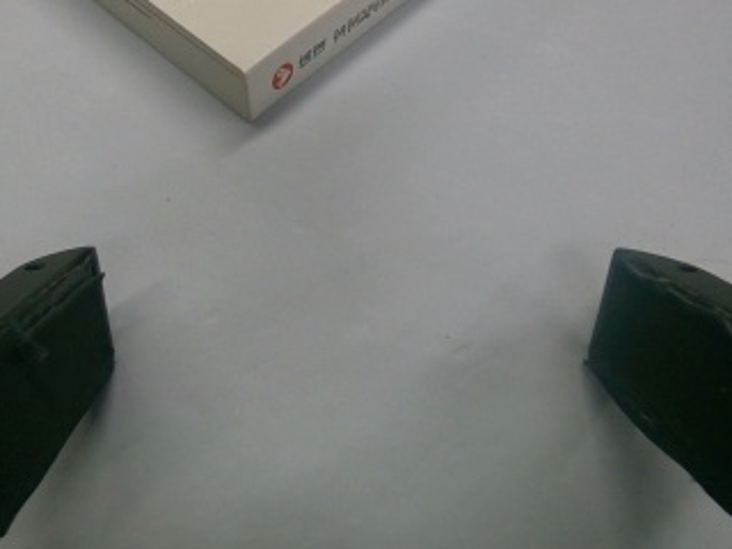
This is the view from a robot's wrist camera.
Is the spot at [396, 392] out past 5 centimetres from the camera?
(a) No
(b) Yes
(b) Yes

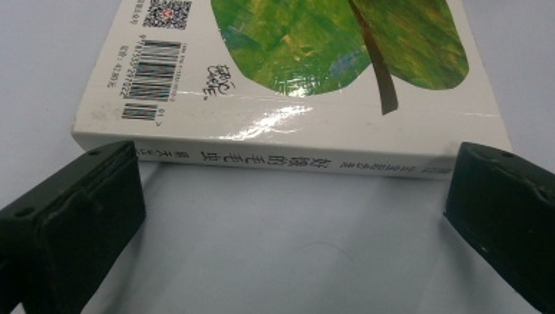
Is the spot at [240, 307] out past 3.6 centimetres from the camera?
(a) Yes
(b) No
(a) Yes

